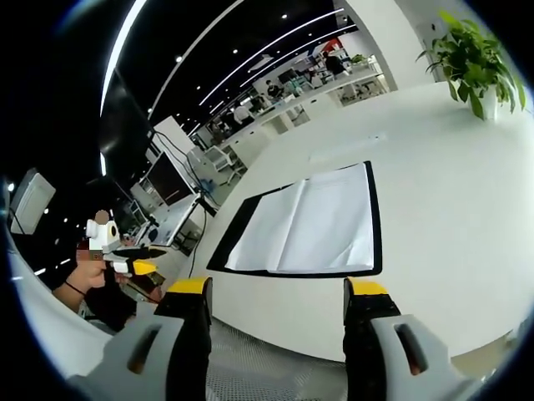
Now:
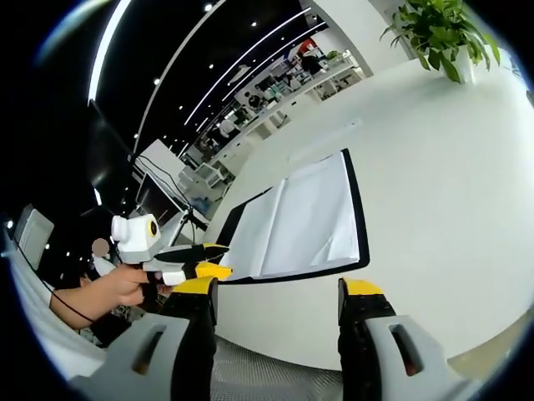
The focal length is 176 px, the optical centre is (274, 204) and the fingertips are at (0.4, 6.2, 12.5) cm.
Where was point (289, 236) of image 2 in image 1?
[309, 237]
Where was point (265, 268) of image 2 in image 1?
[283, 264]
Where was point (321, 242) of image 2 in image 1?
[341, 248]
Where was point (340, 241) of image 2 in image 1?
[359, 248]
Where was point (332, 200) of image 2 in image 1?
[353, 210]
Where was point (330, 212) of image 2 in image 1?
[351, 221]
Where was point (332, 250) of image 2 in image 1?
[351, 256]
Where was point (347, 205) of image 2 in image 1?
[367, 216]
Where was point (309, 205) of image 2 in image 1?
[331, 210]
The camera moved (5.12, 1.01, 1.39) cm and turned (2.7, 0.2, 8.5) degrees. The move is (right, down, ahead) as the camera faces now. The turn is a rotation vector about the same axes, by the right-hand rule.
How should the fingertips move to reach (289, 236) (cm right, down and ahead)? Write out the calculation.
In image 1: (309, 237)
Lens distortion: small
With the camera's turn undone = (309, 237) rotated by (-2.7, -0.2, -8.5) degrees = (314, 240)
Disparity in x = 314 - 289 = 25 px
Pixels from centre = 314 - 274 = 40 px
Depth = (focal length * move right - pixels from centre * move ahead) / disparity = (176 * 5.12 - 40 * 1.39) / 25 = (901.12 - 55.6) / 25 = 845.52 / 25 = 33.8 cm
Right of the camera: about 3.1 cm
Down from the camera: about 6.3 cm
From the fingertips = (right, down, depth) - fingertips = (3.1, 6.3, 33.8) - (0.4, 6.2, 12.5) = (2.7, 0.1, 21.3) cm
If I closed now, would that point be between the fingertips? no
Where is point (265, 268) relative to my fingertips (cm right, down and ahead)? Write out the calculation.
In image 1: (283, 264)
Lens distortion: small
With the camera's turn undone = (283, 264) rotated by (-2.7, -0.2, -8.5) degrees = (292, 271)
Disparity in x = 292 - 265 = 27 px
Pixels from centre = 292 - 274 = 18 px
Depth = (focal length * move right - pixels from centre * move ahead) / disparity = (176 * 5.12 - 18 * 1.39) / 27 = (901.12 - 25.02) / 27 = 876.1 / 27 = 32.4 cm
Right of the camera: about -1.6 cm
Down from the camera: about 12.4 cm
From the fingertips = (right, down, depth) - fingertips = (-1.6, 12.4, 32.4) - (0.4, 6.2, 12.5) = (-2.0, 6.2, 19.9) cm
If I closed now, would that point be between the fingertips? no
